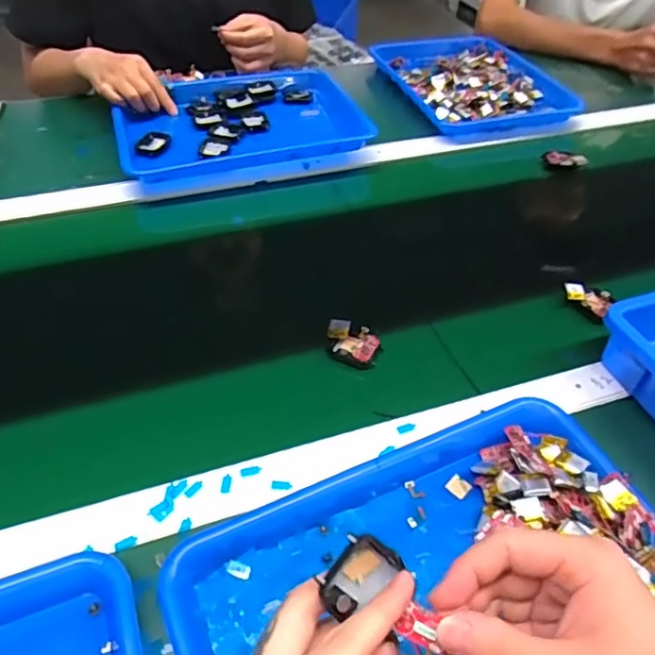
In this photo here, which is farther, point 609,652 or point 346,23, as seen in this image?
point 346,23

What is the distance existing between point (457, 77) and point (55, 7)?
626mm

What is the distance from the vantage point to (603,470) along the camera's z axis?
0.433 meters

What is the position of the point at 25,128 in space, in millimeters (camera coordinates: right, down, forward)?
(-417, -275, 791)

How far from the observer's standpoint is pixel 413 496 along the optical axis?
43.3 centimetres

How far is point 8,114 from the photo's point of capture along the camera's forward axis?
2.689ft

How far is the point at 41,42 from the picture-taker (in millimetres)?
900

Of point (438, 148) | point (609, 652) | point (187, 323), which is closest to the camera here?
point (609, 652)

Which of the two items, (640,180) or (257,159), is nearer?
(257,159)

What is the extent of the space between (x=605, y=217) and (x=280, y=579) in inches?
56.84

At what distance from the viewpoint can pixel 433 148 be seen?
0.812 meters

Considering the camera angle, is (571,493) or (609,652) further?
(571,493)

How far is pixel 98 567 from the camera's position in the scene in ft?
1.195

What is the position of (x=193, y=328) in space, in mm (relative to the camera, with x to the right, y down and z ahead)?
(-264, 3, 1131)

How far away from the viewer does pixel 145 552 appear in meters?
0.399

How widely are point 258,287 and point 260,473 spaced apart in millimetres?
730

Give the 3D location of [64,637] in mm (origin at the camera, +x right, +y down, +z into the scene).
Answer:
(-165, 194, 358)

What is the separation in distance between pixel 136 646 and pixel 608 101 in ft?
3.314

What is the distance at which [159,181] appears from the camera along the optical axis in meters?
0.705

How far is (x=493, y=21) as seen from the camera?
40.90 inches

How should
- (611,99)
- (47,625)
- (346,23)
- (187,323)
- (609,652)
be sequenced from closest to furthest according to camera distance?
1. (609,652)
2. (47,625)
3. (611,99)
4. (187,323)
5. (346,23)

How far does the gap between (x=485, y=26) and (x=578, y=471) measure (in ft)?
3.011

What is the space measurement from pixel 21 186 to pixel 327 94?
0.439 metres
